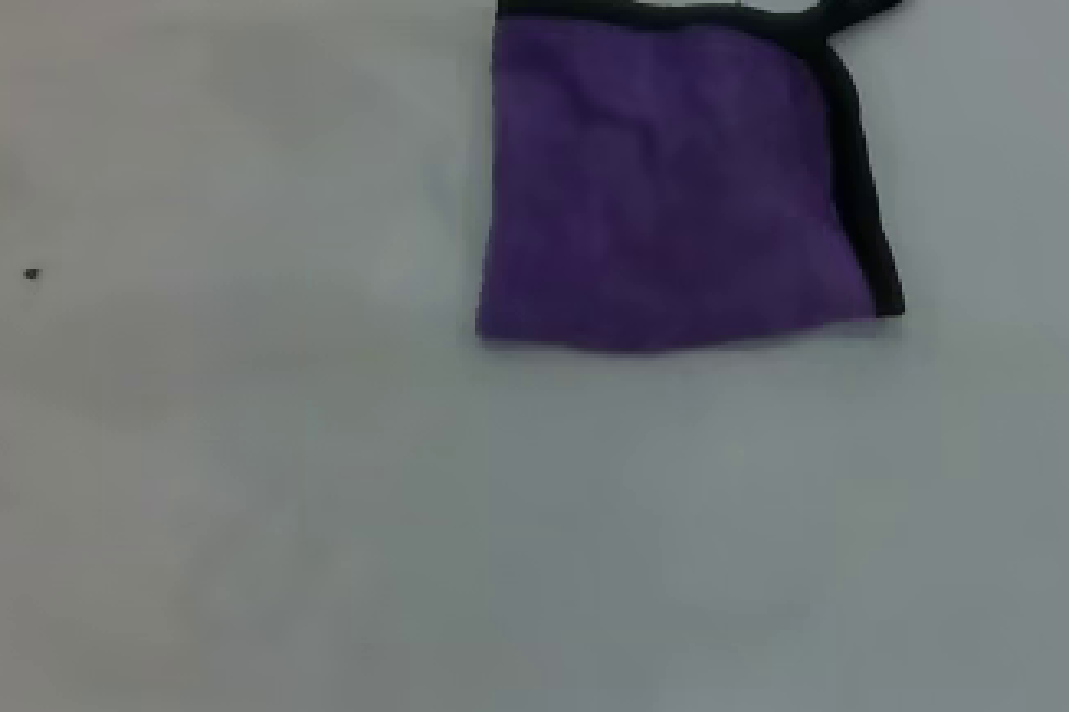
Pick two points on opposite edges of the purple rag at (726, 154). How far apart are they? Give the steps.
Actual size ≈ 10.5 cm
Opposite edges: (496, 154), (864, 154)
Apparent size = 864 - 496 = 368 px
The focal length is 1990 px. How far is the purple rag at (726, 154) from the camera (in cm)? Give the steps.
Distance from the camera = focal length × actual size / apparent size = 1990 × 10.5 / 368 = 56.8 cm
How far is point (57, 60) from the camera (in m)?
0.595
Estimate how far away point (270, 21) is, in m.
0.604
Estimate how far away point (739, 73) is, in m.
0.581
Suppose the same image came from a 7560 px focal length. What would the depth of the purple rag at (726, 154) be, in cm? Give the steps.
Distance from the camera = focal length × actual size / apparent size = 7560 × 10.5 / 368 = 215.7 cm
